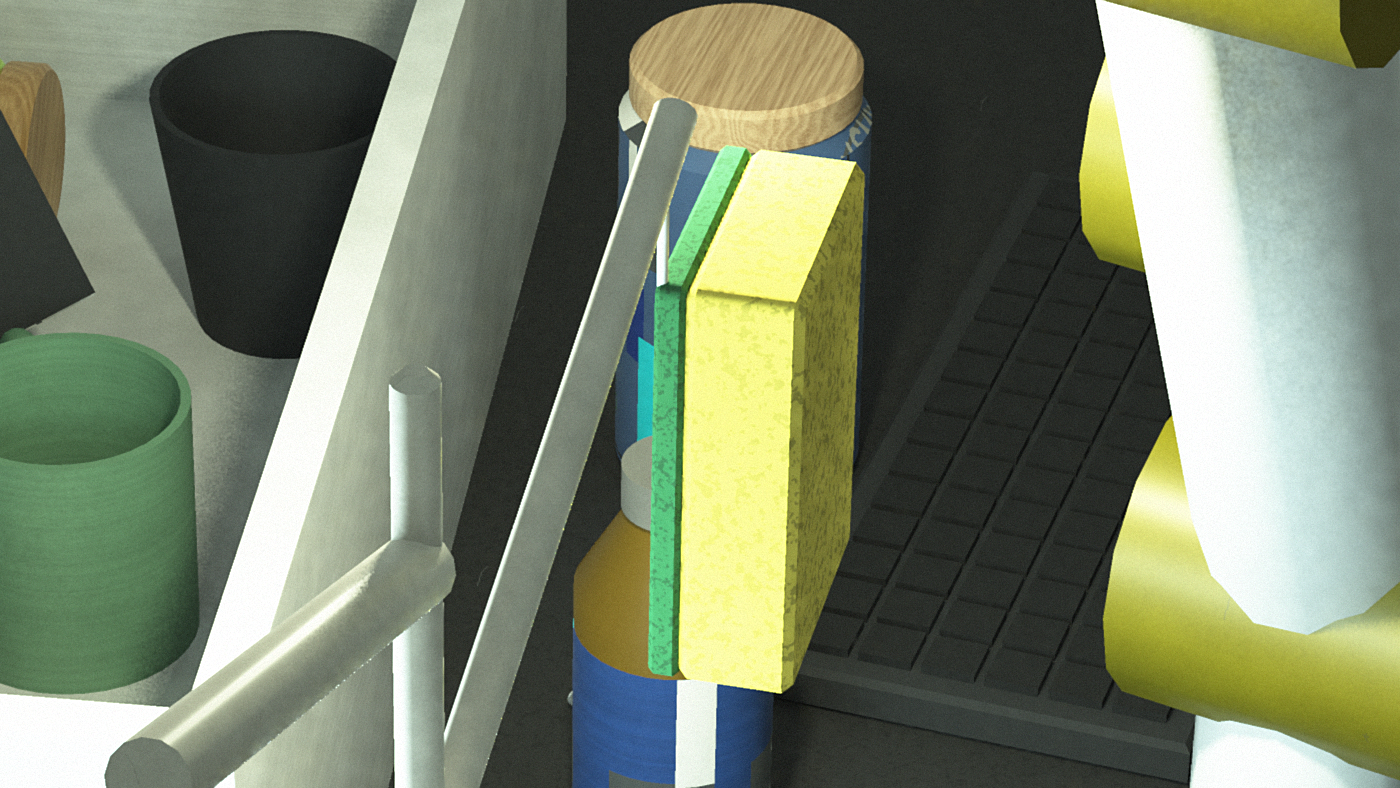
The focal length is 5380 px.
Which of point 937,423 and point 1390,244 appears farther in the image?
point 937,423

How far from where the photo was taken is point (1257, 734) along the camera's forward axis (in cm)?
132.1

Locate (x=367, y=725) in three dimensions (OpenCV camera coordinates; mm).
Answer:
(-91, 91, 1475)

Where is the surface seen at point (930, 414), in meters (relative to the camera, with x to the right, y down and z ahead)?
(0.071, 0.006, 1.664)

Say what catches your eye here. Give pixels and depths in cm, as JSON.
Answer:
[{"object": "sponge", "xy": [754, 417], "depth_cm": 103.6}, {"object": "cup", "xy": [265, 173], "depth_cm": 166.0}]

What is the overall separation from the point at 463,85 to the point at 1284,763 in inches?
14.88

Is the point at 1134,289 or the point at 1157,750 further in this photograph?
the point at 1134,289

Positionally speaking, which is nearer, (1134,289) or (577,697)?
(577,697)

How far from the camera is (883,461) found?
164.7cm

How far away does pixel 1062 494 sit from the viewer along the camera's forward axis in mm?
1628

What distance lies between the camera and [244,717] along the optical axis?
2.524 feet

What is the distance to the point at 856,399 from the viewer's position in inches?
64.85

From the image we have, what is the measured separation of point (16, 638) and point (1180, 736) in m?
0.335

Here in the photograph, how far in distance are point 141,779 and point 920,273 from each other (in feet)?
3.400

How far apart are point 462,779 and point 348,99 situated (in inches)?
32.53

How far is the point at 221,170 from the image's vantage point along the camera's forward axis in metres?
1.663

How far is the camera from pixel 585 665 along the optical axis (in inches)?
57.33

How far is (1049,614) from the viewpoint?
1.575m
